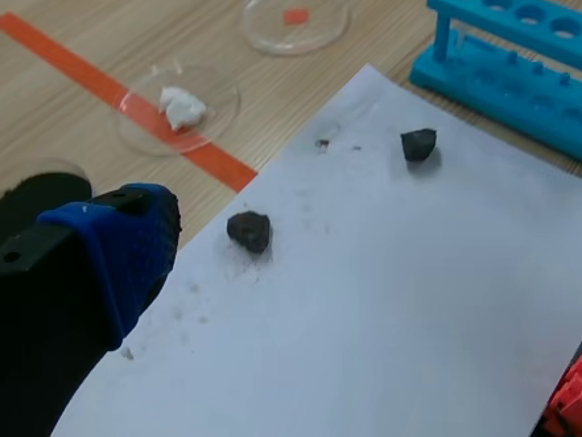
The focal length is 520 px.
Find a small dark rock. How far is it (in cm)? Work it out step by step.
Position in the image: (248, 229)
Opposite edges: (227, 233), (269, 233)
Size in the image = 269 - 227 = 42 px
Actual size: about 2.4 cm
Depth = focal length * actual size / size in the image = 520 * 2.4 / 42 = 29.7 cm
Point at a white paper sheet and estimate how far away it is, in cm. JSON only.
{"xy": [366, 370], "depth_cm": 26.5}
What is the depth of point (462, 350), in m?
0.268
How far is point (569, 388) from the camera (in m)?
0.227
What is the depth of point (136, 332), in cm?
28.3
